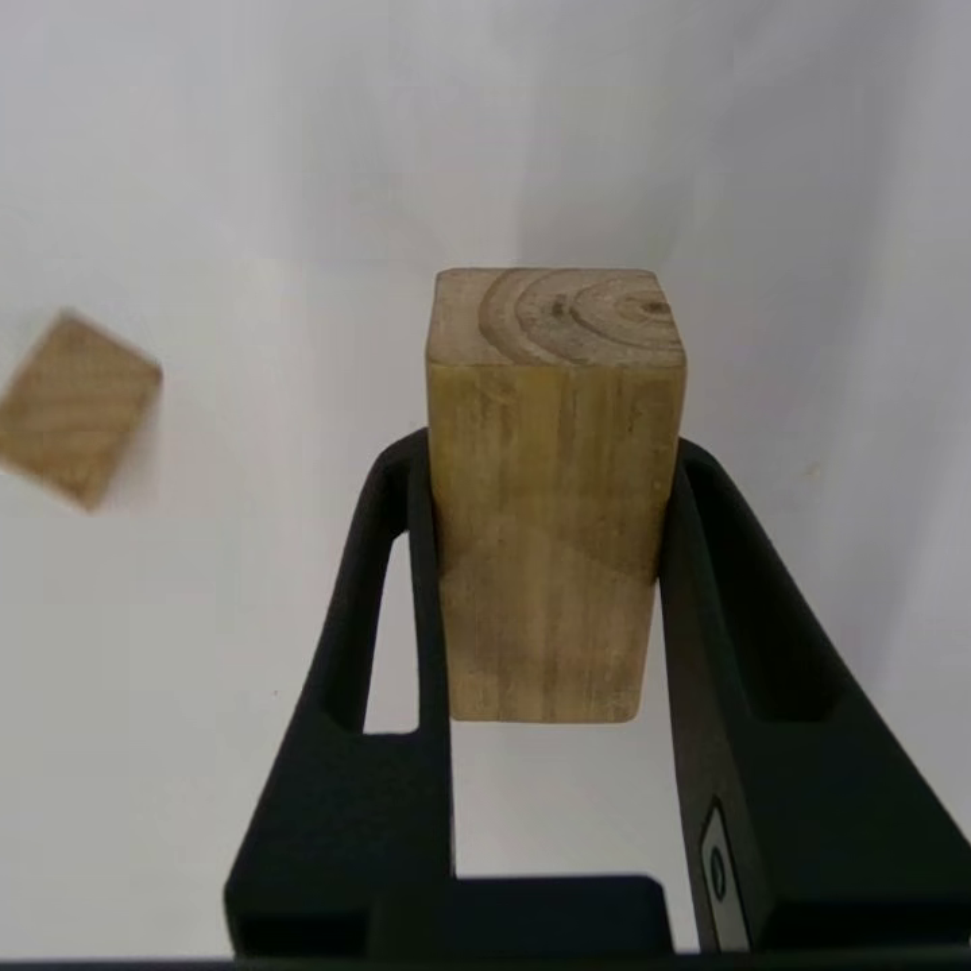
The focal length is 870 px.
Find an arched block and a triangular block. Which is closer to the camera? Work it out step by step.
Arched block: pixel (554, 501), depth: about 10.9 cm
Triangular block: pixel (69, 409), depth: about 18.9 cm
Compare the depths: 10.9 < 18.9
Closer: arched block
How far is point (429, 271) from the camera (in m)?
0.181
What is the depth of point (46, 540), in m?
0.225
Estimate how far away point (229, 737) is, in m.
0.260
